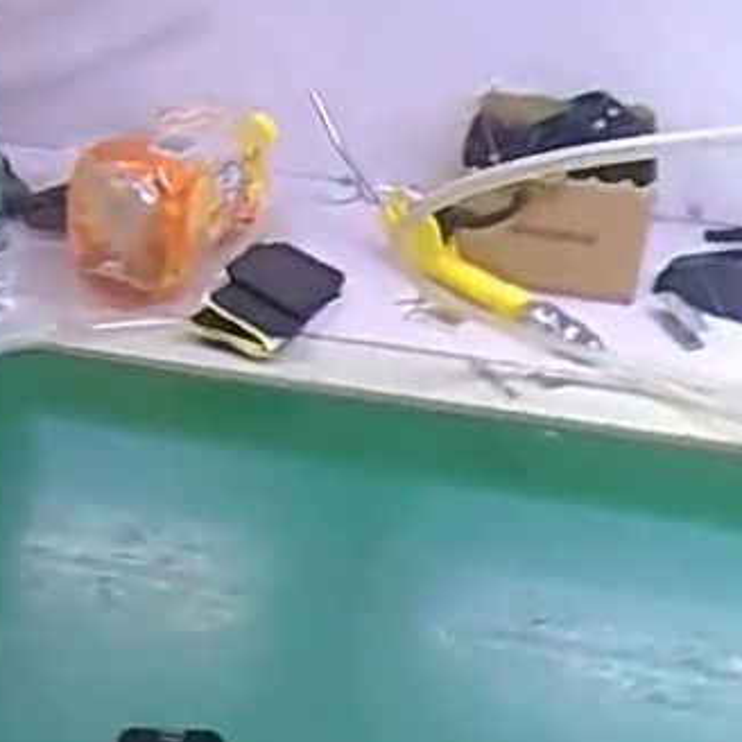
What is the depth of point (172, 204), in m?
0.846
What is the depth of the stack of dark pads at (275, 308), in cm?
84.7
